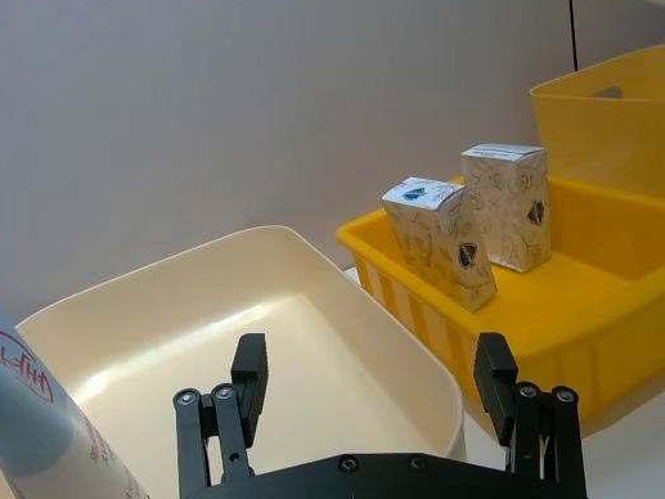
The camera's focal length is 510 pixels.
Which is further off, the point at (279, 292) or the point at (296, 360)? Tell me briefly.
the point at (279, 292)
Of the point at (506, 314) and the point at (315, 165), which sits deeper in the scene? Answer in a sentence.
I'd go with the point at (315, 165).
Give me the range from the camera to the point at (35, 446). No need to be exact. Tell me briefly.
Roughly 187 mm from the viewpoint.
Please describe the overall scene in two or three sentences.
A black two-fingered gripper extends from the bottom edge over an empty cream-coloured bin. To the right, two small patterned cartons stand in a yellow basket, with another yellow container behind it. A white and grey-blue object with red markings appears at the lower left, and a plain greyish wall forms the background.
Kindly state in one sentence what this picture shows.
The picture shows an open black gripper in front of an empty cream bin, beside a yellow basket holding two patterned cartons.
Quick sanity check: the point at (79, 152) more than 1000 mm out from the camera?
No.
